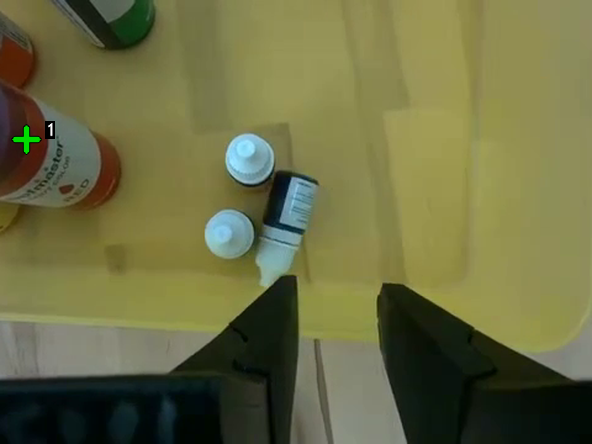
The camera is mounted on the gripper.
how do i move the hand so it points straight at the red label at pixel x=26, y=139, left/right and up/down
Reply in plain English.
Depth aside, aligning with the red label at pixel x=26, y=139 needs a move of 8.8 cm left and 4.0 cm up.
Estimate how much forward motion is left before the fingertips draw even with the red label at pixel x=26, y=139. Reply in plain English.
To be level with the red label at pixel x=26, y=139, the gripper must still advance 1.4 cm.
